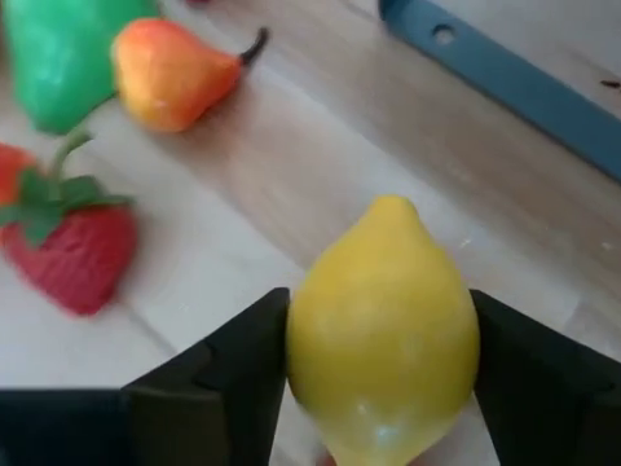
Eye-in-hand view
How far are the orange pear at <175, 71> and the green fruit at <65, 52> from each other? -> 4.4 cm.
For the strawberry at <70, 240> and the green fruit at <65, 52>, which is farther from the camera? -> The green fruit.
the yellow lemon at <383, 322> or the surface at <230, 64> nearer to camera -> The yellow lemon at <383, 322>.
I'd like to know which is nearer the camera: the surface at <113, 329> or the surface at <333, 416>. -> The surface at <333, 416>.
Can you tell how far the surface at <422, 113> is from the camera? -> 12.9 cm.
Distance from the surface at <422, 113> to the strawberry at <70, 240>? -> 10.6 cm.
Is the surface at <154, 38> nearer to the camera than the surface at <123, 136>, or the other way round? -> The surface at <154, 38>.
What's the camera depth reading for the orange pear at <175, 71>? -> 11.9 cm.
